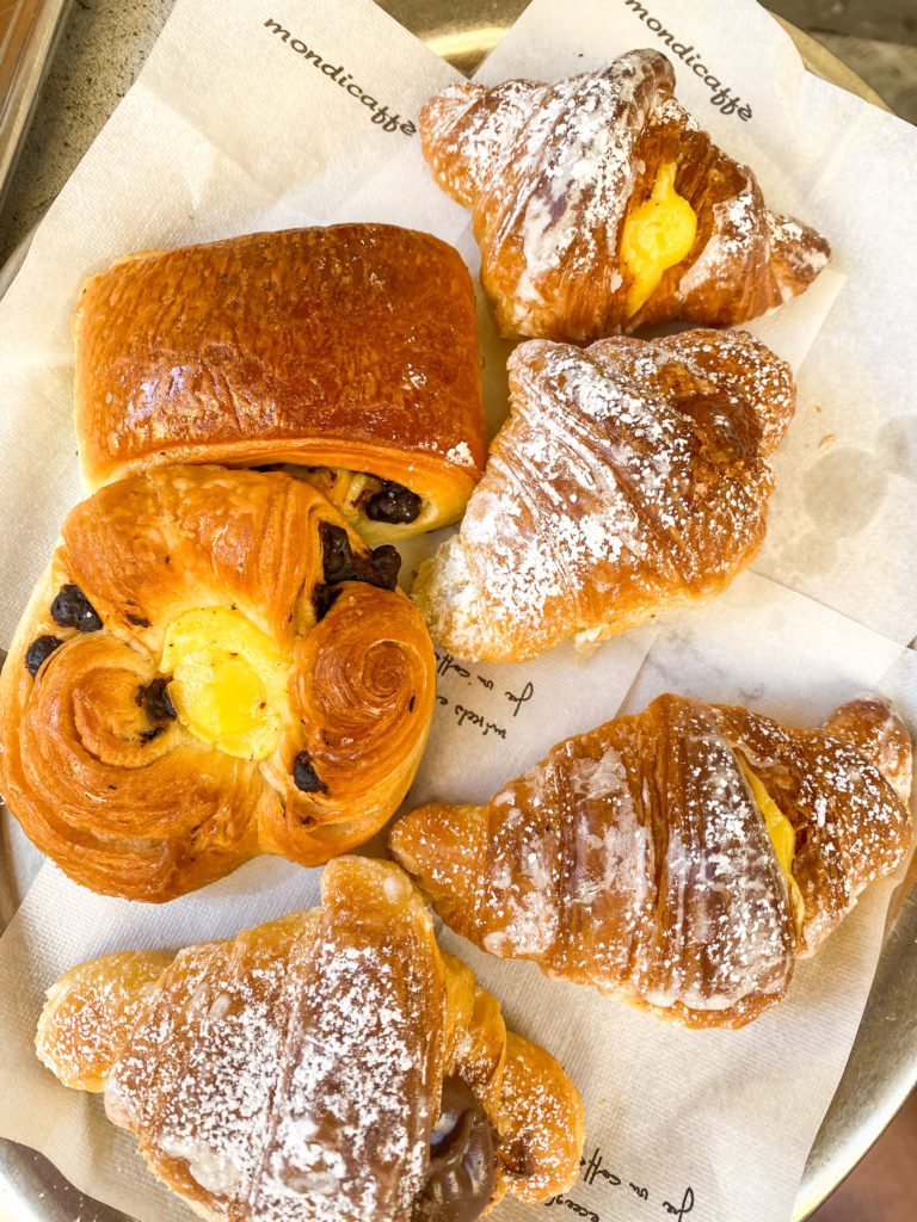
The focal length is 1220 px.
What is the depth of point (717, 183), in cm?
32.1
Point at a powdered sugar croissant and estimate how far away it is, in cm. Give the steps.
Pixel: (611, 204)
Opposite edges: (420, 128), (806, 285)
Apparent size = √((806 - 420)² + (285 - 128)²) = 417 px
True size ≈ 10.9 cm
Distance = focal length × true size / apparent size = 1220 × 10.9 / 417 = 31.9 cm
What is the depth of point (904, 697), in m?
0.336
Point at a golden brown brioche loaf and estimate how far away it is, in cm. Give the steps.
Pixel: (290, 368)
Opposite edges: (78, 343), (477, 390)
Apparent size = √((477 - 78)² + (390 - 343)²) = 402 px
True size ≈ 10.0 cm
Distance = focal length × true size / apparent size = 1220 × 10.0 / 402 = 30.3 cm
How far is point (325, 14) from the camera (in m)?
0.340
